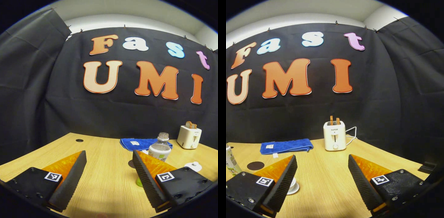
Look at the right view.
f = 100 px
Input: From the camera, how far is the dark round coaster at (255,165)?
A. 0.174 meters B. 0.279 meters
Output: B
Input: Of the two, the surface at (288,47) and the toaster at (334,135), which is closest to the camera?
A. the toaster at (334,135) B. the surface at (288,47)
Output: A
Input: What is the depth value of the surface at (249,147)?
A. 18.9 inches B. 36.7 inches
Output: A
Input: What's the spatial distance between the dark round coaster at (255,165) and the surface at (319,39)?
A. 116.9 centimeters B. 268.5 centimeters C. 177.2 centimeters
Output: A
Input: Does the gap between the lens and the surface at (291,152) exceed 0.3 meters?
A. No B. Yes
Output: B
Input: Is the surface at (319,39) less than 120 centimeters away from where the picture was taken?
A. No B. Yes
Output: B
